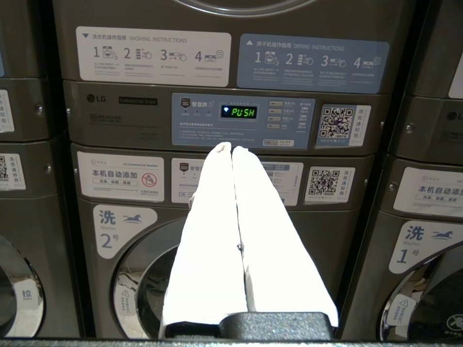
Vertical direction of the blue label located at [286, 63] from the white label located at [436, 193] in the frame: up
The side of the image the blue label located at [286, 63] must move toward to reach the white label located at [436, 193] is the right.
